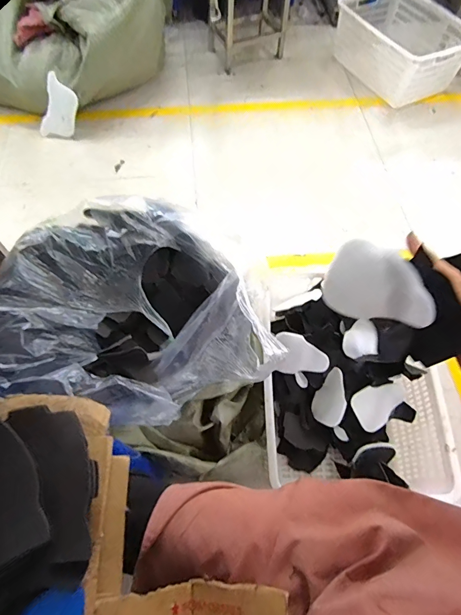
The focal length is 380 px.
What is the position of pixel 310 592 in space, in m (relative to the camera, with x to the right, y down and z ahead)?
(0.082, 0.289, 0.381)

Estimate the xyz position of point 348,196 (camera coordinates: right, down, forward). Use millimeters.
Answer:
(466, -440, 1487)

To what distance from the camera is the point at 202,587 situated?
0.407 m

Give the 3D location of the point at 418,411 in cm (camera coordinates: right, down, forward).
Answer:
(46.0, 25.3, 91.8)

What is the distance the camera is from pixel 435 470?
844 millimetres

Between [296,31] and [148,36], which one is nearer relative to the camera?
[148,36]

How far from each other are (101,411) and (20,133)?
156.4 cm

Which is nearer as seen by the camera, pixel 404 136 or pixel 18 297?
pixel 18 297

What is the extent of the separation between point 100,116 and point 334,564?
5.856 feet

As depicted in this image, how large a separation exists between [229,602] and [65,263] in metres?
0.653

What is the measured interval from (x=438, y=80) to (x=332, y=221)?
3.396 feet

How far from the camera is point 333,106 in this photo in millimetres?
1566

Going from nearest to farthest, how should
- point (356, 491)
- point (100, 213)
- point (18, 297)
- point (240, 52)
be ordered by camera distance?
1. point (356, 491)
2. point (18, 297)
3. point (100, 213)
4. point (240, 52)

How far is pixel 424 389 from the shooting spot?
2.991 ft

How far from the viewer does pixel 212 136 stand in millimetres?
1532

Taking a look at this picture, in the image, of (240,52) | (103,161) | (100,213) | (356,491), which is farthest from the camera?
(240,52)

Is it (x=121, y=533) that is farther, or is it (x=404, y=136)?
(x=404, y=136)

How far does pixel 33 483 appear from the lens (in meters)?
0.338

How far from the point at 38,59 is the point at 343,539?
1882mm

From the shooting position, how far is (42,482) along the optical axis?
0.340 m

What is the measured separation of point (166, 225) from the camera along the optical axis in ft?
2.466

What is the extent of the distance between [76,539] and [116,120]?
5.538 feet

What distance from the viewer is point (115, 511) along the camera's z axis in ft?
1.239
